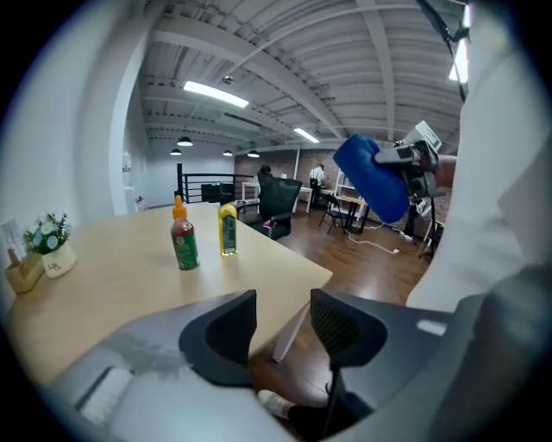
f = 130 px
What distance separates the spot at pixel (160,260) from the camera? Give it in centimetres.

I'd say 29.5 centimetres.

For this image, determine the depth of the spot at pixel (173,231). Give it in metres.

That's 0.247 metres.

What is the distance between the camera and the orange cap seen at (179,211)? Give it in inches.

About 9.8 inches.

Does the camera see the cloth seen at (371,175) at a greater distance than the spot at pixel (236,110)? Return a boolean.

False

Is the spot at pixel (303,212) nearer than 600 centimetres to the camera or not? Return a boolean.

True

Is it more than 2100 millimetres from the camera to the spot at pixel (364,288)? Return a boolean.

False

